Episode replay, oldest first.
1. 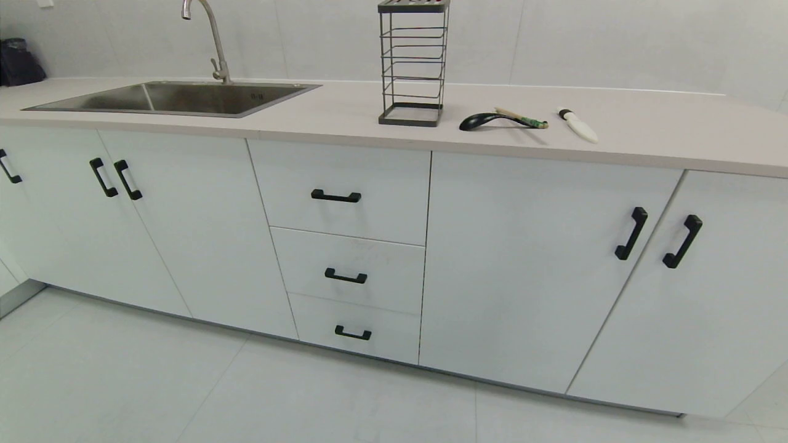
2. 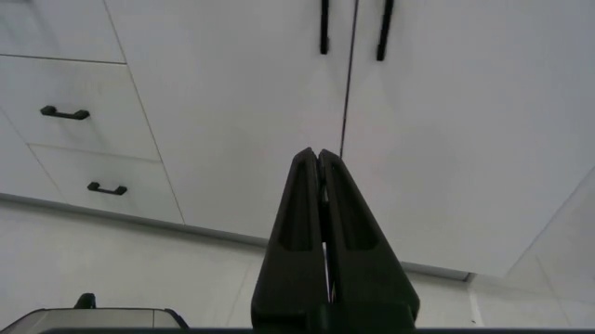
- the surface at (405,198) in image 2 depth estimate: 22.1 in.
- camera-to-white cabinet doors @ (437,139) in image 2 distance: 18.5 in.
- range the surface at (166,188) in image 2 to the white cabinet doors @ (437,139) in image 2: 23.1 in.
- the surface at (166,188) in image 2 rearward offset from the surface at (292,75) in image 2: 9.2 in.
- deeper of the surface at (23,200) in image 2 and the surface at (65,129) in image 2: The surface at (23,200) in image 2.
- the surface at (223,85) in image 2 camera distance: 20.0 in.
